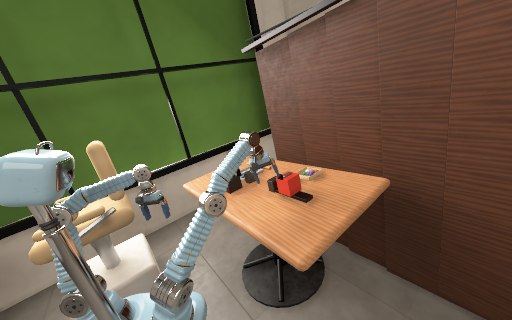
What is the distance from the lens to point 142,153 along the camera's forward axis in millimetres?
2629

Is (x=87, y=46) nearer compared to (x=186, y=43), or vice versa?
(x=87, y=46)

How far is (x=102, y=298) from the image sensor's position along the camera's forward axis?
2.218 feet

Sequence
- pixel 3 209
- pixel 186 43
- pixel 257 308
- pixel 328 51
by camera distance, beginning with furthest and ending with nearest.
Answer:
1. pixel 186 43
2. pixel 3 209
3. pixel 257 308
4. pixel 328 51

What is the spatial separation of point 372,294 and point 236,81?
124.61 inches

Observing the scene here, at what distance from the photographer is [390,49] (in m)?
0.91

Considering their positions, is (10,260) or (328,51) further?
(10,260)

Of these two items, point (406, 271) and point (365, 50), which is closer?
point (365, 50)

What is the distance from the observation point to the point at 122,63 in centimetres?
239.8

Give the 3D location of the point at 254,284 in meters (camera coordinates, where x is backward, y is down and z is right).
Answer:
(-1.450, 0.897, -0.011)

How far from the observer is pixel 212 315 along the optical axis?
4.371 feet

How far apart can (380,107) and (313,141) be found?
1.694ft

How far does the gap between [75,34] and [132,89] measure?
0.70m

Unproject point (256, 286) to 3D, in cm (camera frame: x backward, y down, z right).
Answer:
(-143.1, 89.9, 0.4)

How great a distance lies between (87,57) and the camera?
2.21 metres

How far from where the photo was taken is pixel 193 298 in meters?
0.90

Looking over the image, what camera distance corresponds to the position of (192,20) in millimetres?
2816

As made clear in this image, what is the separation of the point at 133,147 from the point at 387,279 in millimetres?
2873

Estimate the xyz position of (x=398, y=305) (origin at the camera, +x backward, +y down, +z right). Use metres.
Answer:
(-1.145, 0.828, 0.811)

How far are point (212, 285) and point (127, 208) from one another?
85.6 cm

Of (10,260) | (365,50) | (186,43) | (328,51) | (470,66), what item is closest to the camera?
(470,66)

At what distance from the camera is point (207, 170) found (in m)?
2.83

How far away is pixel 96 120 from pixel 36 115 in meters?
0.47
